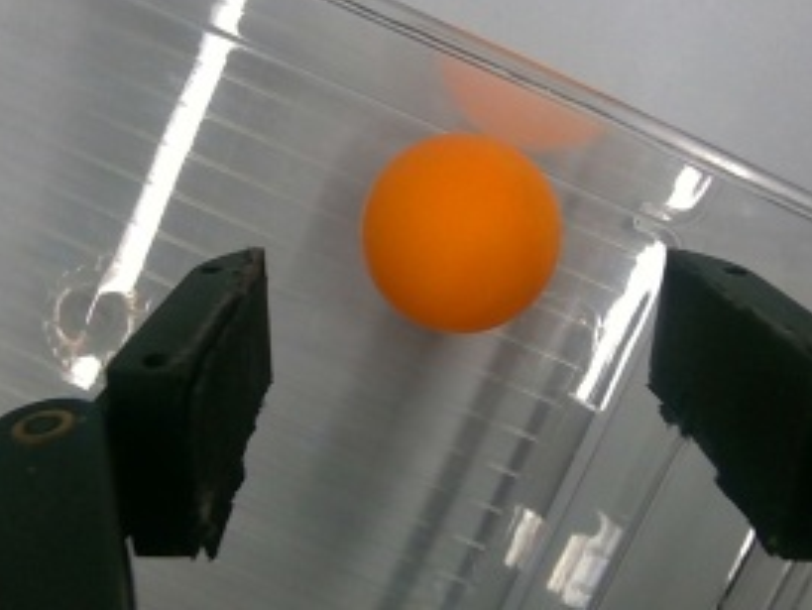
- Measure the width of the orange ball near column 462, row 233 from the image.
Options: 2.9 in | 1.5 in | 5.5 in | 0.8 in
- 1.5 in
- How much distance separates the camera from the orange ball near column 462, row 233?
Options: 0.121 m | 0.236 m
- 0.121 m
